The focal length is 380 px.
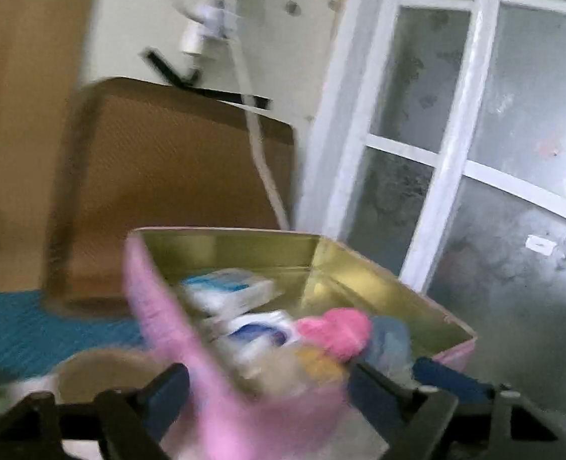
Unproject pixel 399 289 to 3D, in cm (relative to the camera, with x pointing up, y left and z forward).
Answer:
(-7.4, -15.2, 46.6)

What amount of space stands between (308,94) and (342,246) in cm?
27.8

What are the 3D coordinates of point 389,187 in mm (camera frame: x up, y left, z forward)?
(73, -175, 597)

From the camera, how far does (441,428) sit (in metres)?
0.070

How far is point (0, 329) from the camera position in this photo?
0.949 ft

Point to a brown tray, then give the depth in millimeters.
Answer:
(176, 189), 489 millimeters

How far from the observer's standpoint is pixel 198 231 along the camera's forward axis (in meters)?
0.471

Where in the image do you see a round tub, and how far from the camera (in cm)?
[100,375], 20.4 cm

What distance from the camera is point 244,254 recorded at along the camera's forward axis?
519 millimetres

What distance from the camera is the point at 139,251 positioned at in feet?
1.197

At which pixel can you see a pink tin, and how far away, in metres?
[226, 232], 0.494 metres

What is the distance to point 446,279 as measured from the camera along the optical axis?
49.1 cm

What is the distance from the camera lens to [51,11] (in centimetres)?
32.0

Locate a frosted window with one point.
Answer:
[517, 139]

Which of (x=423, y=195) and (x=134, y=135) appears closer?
(x=134, y=135)

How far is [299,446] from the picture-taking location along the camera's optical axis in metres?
0.232

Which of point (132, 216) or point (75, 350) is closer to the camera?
point (75, 350)

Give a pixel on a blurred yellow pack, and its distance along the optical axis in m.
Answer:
[316,365], 0.294 m

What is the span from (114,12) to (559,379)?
723 millimetres

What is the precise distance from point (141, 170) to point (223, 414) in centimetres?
34.6

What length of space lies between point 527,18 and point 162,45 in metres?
0.495

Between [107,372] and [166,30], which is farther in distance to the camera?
[166,30]
